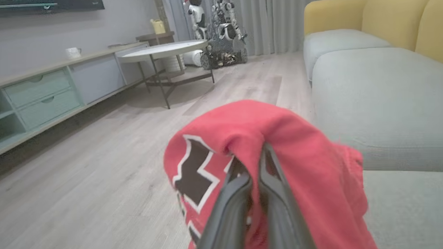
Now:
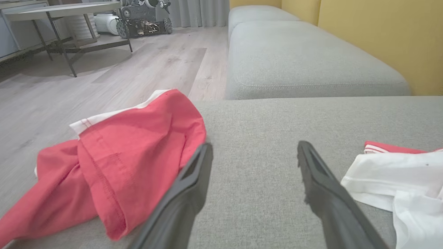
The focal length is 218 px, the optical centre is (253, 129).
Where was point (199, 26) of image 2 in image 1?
[272, 52]
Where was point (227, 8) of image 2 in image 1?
[301, 34]
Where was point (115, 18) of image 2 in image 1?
[200, 52]
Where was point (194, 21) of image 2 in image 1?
[267, 48]
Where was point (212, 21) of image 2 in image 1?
[284, 47]
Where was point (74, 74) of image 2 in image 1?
[168, 106]
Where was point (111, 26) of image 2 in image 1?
[196, 58]
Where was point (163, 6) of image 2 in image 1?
[240, 37]
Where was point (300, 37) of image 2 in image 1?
[409, 73]
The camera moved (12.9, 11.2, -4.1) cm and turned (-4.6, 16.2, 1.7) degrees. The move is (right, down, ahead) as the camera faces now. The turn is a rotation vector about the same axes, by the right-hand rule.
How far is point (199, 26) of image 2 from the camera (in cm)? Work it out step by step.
Match in image 1: (272, 52)
Lens distortion: small
Corrected for the turn = (272, 52) rotated by (4.6, -16.2, -1.7) degrees = (207, 30)
Shift in x = 207 - 199 = 8 px, too small to triangulate
Estimated depth ≈ 345.7 cm
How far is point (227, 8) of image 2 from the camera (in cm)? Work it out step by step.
Match in image 1: (301, 34)
Lens distortion: small
Corrected for the turn = (301, 34) rotated by (4.6, -16.2, -1.7) degrees = (236, 14)
Shift in x = 236 - 227 = 9 px, too small to triangulate
Estimated depth ≈ 337.9 cm
